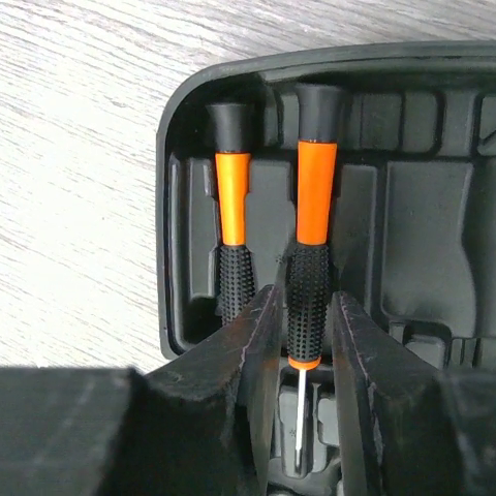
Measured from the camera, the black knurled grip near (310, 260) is 5.7 in away.
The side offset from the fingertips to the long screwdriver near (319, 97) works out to 0.2 in to the right.
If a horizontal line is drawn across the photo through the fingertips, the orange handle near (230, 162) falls above it.
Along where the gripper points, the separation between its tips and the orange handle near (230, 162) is 1.3 in.
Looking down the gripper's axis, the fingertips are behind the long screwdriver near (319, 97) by 1.3 in.
